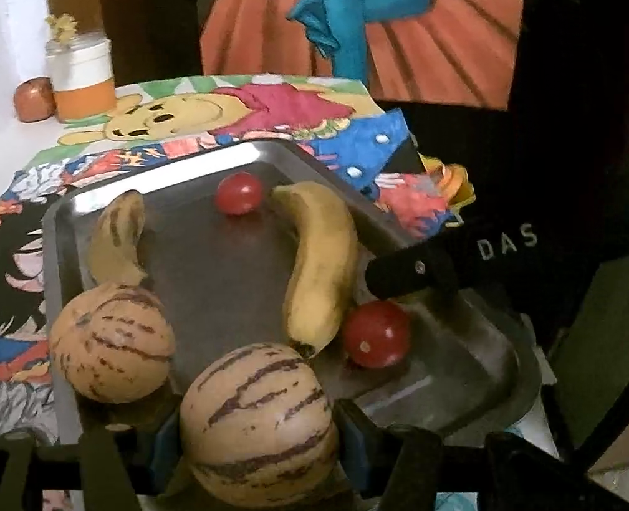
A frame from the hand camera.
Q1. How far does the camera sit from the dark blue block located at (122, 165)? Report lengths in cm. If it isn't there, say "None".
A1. None

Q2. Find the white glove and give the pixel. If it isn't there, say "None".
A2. None

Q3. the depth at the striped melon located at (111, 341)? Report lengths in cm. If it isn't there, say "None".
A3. 15.6cm

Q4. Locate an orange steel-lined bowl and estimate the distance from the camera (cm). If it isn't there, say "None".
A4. None

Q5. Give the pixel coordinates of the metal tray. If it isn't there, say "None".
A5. (379, 220)

